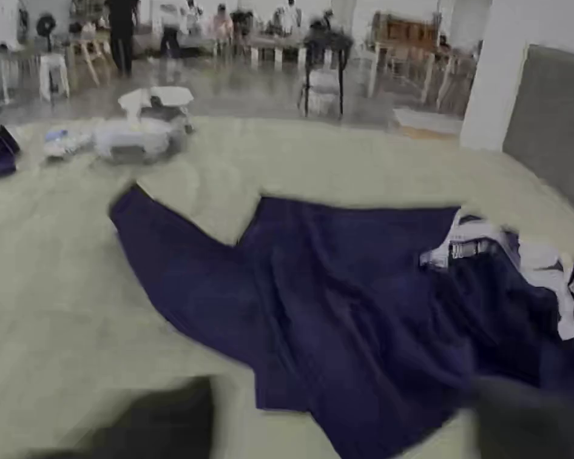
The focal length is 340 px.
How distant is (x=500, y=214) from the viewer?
52.0 centimetres

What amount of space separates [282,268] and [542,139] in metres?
0.86

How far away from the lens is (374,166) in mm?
656

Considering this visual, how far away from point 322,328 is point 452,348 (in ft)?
0.40

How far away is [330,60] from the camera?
2.81 meters

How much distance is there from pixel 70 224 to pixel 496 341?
55.2 cm

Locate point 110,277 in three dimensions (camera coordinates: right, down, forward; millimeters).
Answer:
(-202, 52, 362)

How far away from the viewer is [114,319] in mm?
313

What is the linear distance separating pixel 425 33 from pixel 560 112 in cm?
360.2

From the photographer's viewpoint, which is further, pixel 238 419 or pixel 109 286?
pixel 109 286

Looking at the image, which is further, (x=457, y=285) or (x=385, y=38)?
(x=385, y=38)

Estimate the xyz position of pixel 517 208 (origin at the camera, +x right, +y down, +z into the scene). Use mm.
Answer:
(427, -41, 546)

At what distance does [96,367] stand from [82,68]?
16.565 ft

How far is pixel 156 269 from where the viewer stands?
1.193 feet

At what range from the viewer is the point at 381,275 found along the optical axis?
37.0cm

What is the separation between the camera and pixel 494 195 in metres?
0.58

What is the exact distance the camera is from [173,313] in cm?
32.3

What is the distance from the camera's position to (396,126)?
8.594 feet

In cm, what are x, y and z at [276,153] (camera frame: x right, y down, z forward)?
(-2.2, -15.2, 68.5)

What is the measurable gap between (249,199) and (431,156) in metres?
0.46

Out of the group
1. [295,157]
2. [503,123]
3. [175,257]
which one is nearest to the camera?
[175,257]

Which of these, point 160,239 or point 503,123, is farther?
point 503,123

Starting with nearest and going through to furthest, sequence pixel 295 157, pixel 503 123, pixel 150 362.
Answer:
pixel 150 362, pixel 295 157, pixel 503 123
